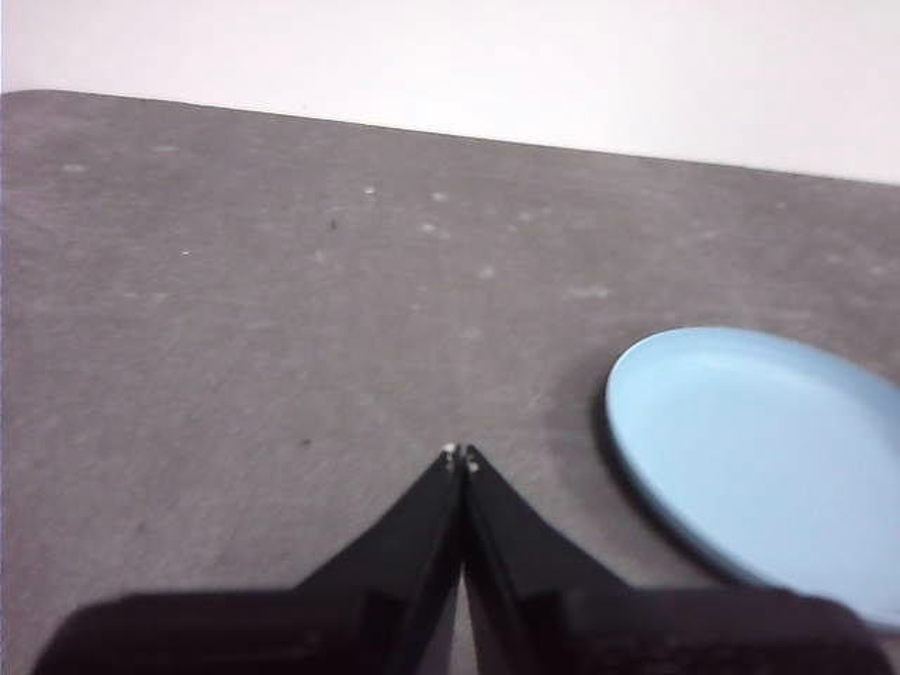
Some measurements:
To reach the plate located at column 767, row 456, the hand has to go right.
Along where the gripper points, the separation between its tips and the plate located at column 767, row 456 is 18.8 centimetres.
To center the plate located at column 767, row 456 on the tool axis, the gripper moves 16.6 centimetres to the right and 11.0 centimetres down.
